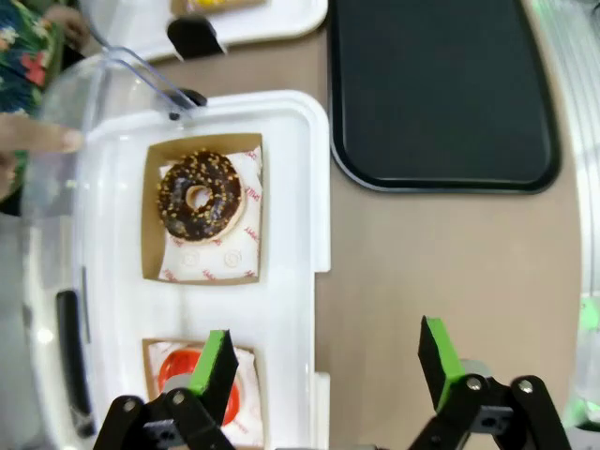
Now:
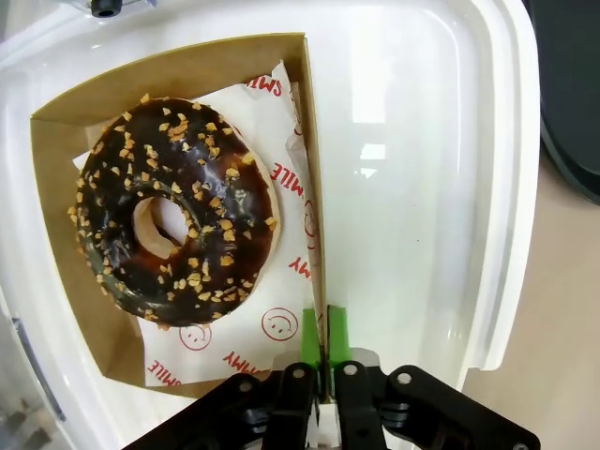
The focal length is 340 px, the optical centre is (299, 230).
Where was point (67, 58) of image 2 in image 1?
[149, 134]
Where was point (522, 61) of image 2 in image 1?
[322, 130]
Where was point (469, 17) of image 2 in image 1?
[304, 118]
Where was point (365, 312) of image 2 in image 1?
[267, 243]
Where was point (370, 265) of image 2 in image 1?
[269, 220]
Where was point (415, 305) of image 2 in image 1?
[290, 240]
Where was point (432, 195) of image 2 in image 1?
[292, 189]
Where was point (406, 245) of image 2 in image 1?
[283, 211]
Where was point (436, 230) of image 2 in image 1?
[295, 204]
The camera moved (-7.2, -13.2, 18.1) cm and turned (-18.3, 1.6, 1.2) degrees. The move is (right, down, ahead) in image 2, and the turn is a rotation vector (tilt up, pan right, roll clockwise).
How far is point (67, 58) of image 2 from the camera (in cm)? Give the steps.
Same point in image 1: (149, 134)
Lens distortion: too large to triangulate
Estimated depth ≈ 13.3 cm
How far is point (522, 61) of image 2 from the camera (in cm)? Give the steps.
Same point in image 1: (322, 130)
Lens distortion: too large to triangulate
Estimated depth ≈ 9.6 cm
